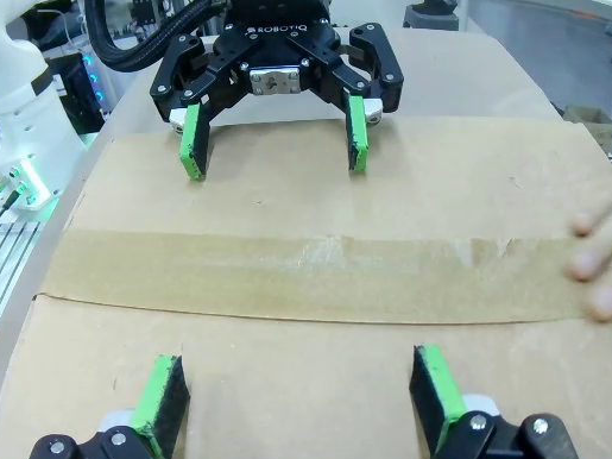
Distance of pixel 325,393 from the lens? In camera coordinates, pixel 325,393 has a depth of 14.0 centimeters.
Tell me the distance between the camera and pixel 440,92. Looking through the camera, pixel 440,92 is about 51.2 centimeters away.
how far away is pixel 568,406 from the camera in this shot The estimated depth of pixel 568,406 from the camera is 12.8 centimeters.
